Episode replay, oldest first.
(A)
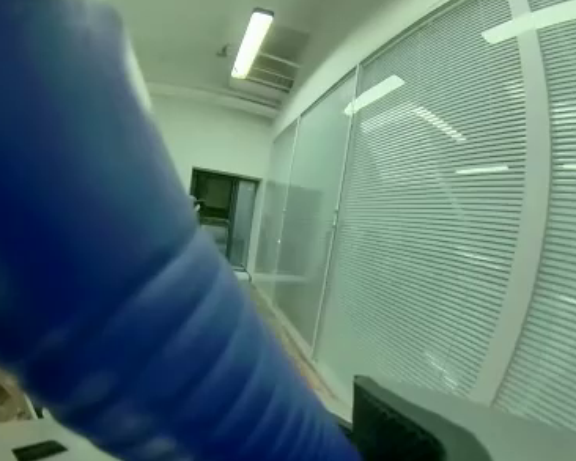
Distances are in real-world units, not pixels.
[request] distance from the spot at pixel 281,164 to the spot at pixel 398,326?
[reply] 3.07m
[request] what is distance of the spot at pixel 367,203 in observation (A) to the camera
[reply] 1.58m
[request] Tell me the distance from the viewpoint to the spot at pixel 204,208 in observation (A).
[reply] 4.61m
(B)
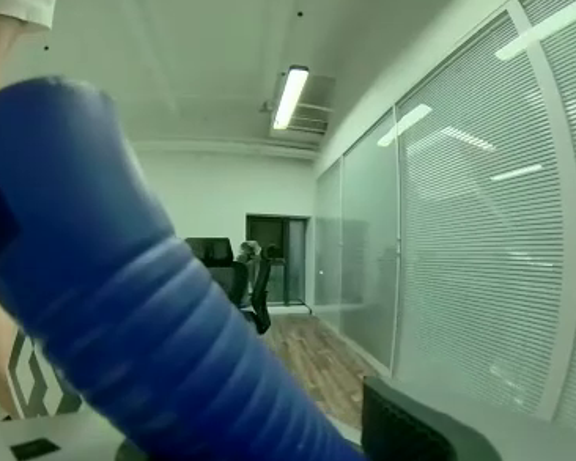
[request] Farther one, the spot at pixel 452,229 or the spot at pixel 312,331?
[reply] the spot at pixel 312,331
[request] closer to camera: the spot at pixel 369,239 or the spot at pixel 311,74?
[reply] the spot at pixel 369,239
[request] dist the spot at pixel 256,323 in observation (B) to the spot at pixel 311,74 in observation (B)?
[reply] 3.77m
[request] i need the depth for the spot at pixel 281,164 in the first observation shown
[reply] 3.70m
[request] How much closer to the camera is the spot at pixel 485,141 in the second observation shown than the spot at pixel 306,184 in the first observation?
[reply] 1.48m
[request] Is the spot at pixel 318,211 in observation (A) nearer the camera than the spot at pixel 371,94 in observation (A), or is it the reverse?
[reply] the spot at pixel 371,94 in observation (A)
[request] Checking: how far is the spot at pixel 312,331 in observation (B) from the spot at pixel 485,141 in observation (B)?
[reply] 3.28m
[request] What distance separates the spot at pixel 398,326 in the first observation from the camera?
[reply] 1.14m
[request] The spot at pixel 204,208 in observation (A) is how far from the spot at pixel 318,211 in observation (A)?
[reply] 3.08m
